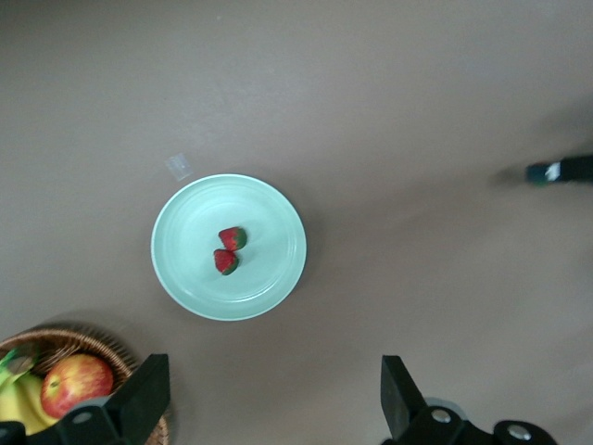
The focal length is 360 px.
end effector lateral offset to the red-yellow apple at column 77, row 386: Left: 258 mm
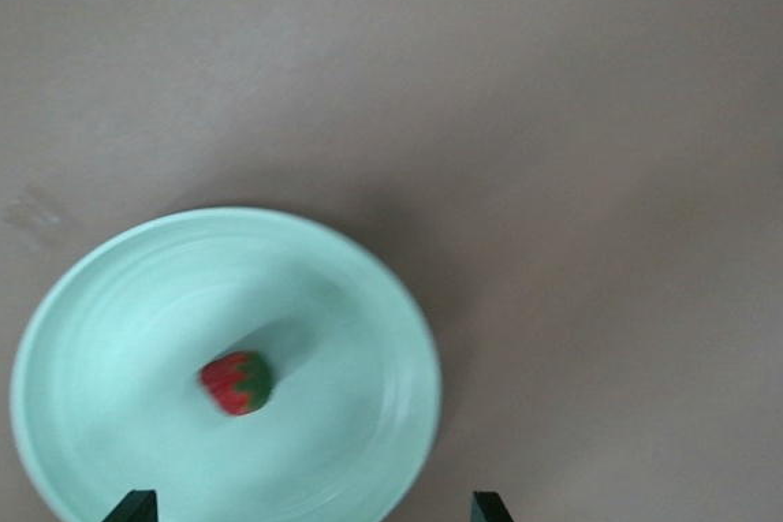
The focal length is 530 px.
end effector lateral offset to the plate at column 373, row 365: Right: 22 mm
